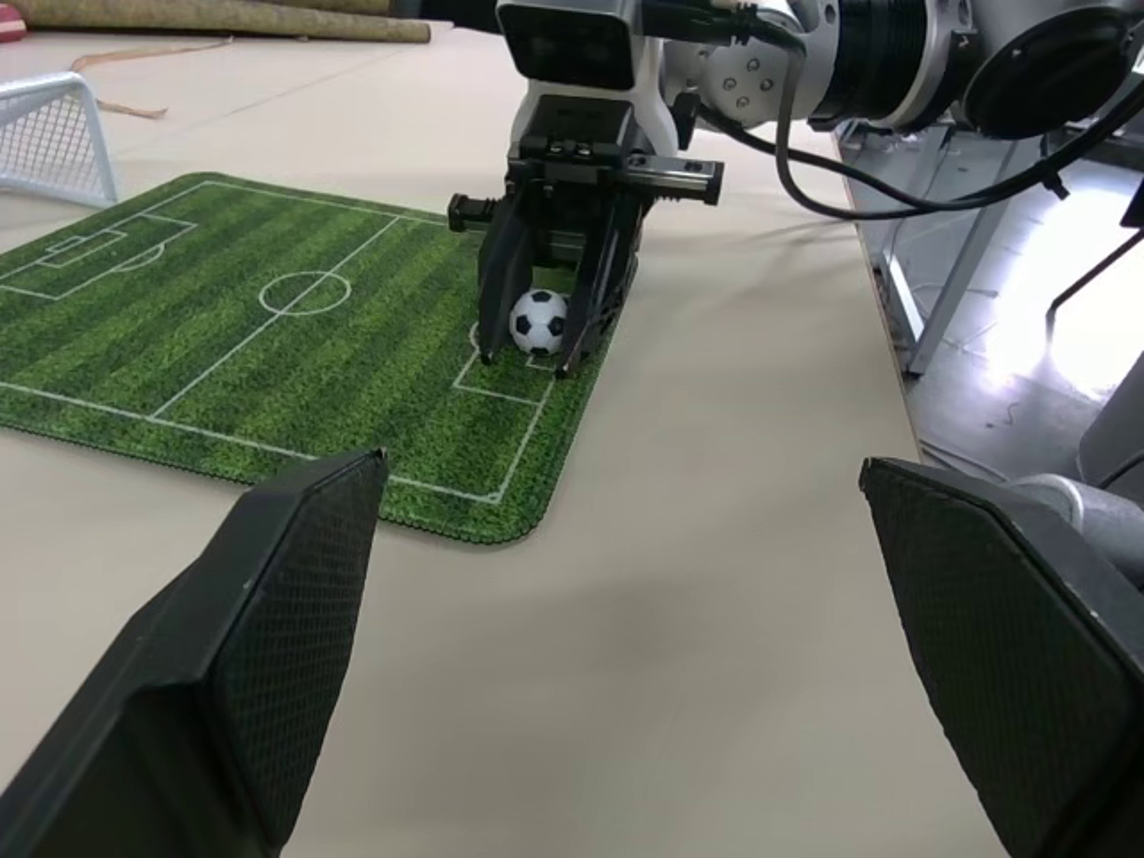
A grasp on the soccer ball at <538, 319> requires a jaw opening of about 1.8 cm.
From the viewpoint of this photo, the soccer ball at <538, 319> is 24.0 cm away.
